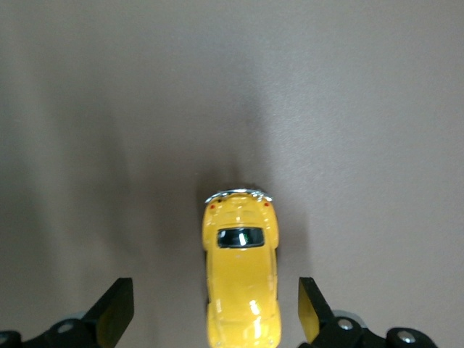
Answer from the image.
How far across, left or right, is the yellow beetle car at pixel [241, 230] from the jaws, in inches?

right by 0.6

